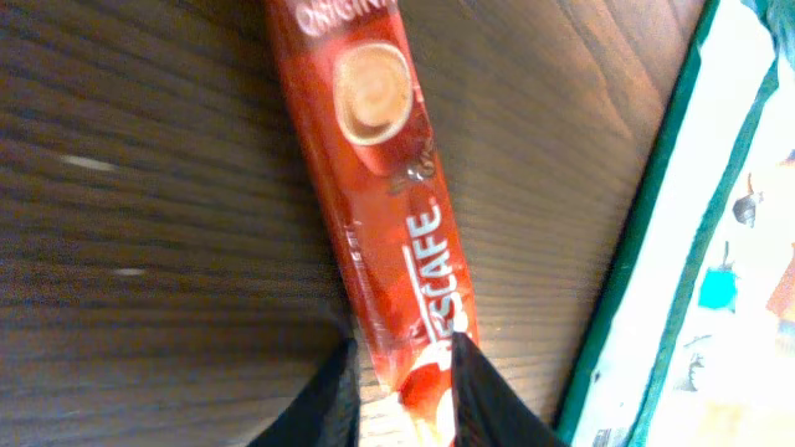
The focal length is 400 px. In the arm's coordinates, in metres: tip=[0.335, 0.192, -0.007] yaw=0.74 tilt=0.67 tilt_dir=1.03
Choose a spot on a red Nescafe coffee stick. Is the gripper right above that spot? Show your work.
Red Nescafe coffee stick: at (379, 163)
Where the gripper would land: (392, 369)
Gap right in the image: about -0.008 m
Gap up in the image: about 0.049 m
Image right, in the arm's axes = (cos(yaw), sin(yaw)) = (cos(0.74), sin(0.74)) = (0.738, 0.674)
Image up, in the arm's axes = (-sin(yaw), cos(yaw)) = (-0.674, 0.738)
Move = gap right * image right + gap up * image up = -0.008 * (0.738, 0.674) + 0.049 * (-0.674, 0.738) = (-0.039, 0.031) m
Target = tip + move = (0.335, 0.192) + (-0.039, 0.031) = (0.296, 0.223) m
Length of the move = sqrt((-0.039)^2 + 0.031^2) = 0.050 m
Lined up (within 0.02 m)? 0.050 >= 0.02, so no
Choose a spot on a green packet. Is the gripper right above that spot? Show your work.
Green packet: at (696, 250)
Where the gripper would land: (392, 369)
Gap right in the image: about 0.181 m
Gap up in the image: about -0.004 m
Image right, in the arm's axes = (cos(yaw), sin(yaw)) = (cos(0.74), sin(0.74)) = (0.738, 0.674)
Image up, in the arm's axes = (-sin(yaw), cos(yaw)) = (-0.674, 0.738)
Move = gap right * image right + gap up * image up = 0.181 * (0.738, 0.674) + (-0.004) * (-0.674, 0.738) = (0.136, 0.119) m
Target = tip + move = (0.335, 0.192) + (0.136, 0.119) = (0.471, 0.311) m
Length of the move = sqrt(0.136^2 + 0.119^2) = 0.181 m
Lined up (within 0.02 m)? 0.181 >= 0.02, so no
